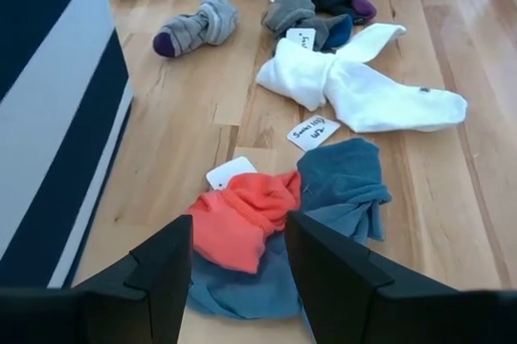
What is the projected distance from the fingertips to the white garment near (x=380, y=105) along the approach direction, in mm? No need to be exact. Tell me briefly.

Approx. 234 millimeters.

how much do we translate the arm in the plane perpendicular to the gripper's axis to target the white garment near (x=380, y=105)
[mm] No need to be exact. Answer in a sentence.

164 millimeters right and 14 millimeters up should do it.

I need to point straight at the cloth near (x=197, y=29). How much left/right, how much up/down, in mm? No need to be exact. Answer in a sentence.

Translate 34 millimeters left and 100 millimeters up.

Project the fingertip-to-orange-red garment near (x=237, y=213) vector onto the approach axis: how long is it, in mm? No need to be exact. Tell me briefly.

Roughly 125 millimeters.

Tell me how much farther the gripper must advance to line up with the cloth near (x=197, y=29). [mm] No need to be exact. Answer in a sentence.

The cloth near (x=197, y=29) is 375 millimeters ahead.

